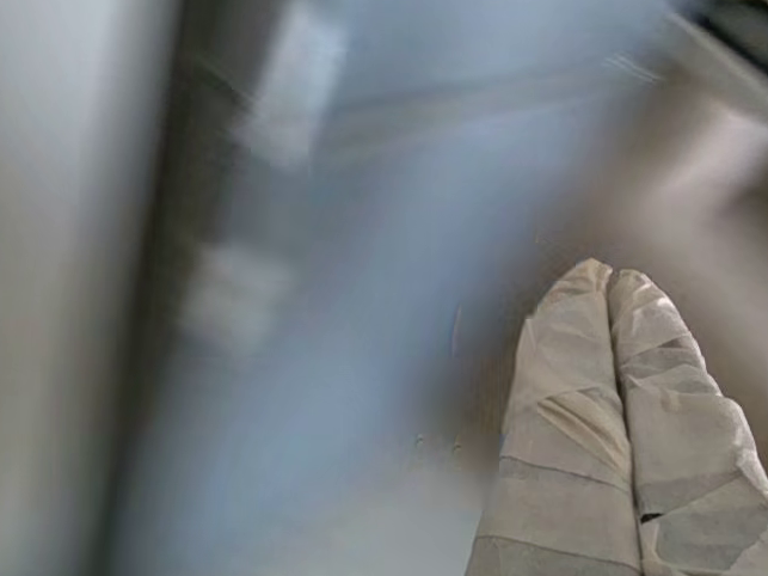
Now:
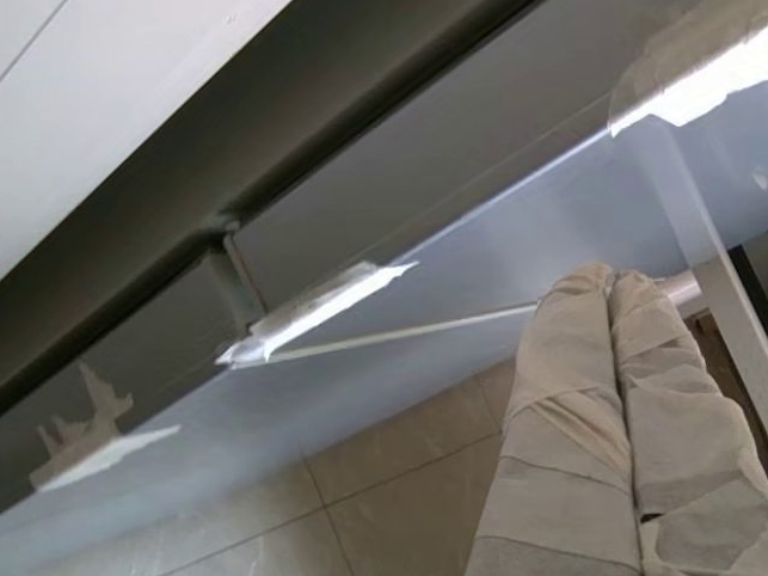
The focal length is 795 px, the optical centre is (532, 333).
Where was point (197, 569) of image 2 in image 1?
[398, 508]
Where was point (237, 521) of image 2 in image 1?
[417, 466]
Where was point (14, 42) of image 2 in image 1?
out of view
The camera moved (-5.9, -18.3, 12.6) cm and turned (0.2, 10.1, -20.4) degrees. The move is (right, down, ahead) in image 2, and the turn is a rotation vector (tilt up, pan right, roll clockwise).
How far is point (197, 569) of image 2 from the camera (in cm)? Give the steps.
Match in image 1: (398, 508)
Lens distortion: small
With the camera's turn undone = (398, 508) rotated by (-0.2, -10.1, 20.4) degrees = (193, 434)
Shift in y = 434 - 569 = -135 px
Pixels from centre = 434 - 333 = 101 px
Depth = (focal length * move down - pixels from centre * move ahead) / shift = (795 * (-18.3) - 101 * 12.6) / (-135) = (-14548.5 - 1272.6) / (-135) = -15821.1 / (-135) = 117.2 cm
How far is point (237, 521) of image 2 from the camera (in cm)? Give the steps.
Match in image 1: (417, 466)
Lens distortion: small
With the camera's turn undone = (417, 466) rotated by (-0.2, -10.1, 20.4) degrees = (229, 399)
Shift in y = 399 - 521 = -122 px
Pixels from centre = 399 - 333 = 66 px
Depth = (focal length * move down - pixels from centre * move ahead) / shift = (795 * (-18.3) - 66 * 12.6) / (-122) = (-14548.5 - 831.6) / (-122) = -15380.1 / (-122) = 126.1 cm
